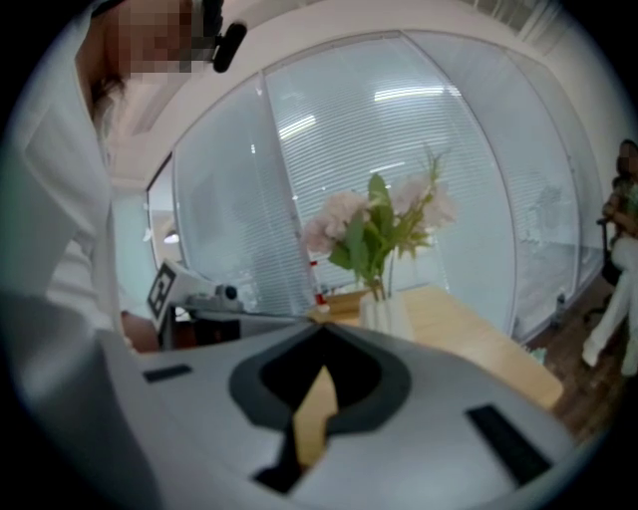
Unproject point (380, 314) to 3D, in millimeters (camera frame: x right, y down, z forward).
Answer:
(60, 64, 141)

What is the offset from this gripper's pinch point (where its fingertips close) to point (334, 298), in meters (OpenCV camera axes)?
(0.057, 0.132, 0.465)

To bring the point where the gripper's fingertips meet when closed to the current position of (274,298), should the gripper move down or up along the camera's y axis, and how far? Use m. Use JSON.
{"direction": "down", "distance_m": 0.219}

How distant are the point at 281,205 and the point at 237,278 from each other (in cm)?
54.4

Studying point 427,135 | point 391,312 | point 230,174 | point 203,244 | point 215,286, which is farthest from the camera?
point 203,244

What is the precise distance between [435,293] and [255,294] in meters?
0.93

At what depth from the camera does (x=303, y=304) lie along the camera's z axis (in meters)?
0.78

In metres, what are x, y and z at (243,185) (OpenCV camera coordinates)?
(-0.467, -0.393, 0.800)

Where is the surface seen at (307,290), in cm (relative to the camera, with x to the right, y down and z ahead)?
(-7.4, 20.4, 76.5)

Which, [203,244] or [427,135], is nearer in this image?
[427,135]

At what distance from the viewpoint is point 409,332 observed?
14.3 centimetres

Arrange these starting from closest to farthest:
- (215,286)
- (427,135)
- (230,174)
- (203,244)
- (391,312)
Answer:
(391,312) → (215,286) → (427,135) → (230,174) → (203,244)

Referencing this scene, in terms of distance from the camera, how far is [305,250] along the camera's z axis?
725 mm

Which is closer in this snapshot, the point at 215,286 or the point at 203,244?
the point at 215,286

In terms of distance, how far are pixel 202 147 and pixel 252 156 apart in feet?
2.00

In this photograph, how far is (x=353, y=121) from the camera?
608 mm

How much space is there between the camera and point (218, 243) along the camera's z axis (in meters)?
0.90

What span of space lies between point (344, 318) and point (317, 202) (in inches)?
20.70

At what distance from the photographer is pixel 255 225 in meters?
0.80

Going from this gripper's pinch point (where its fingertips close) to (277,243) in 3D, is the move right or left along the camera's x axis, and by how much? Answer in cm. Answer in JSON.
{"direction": "left", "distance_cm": 22.8}

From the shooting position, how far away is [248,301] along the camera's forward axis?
0.88 meters

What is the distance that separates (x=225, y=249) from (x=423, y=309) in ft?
3.57

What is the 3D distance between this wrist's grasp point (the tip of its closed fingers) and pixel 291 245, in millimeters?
674

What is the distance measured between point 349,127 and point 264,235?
72.1cm

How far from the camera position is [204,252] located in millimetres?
950

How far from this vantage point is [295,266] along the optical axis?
2.516ft

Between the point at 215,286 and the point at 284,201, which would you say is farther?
the point at 284,201
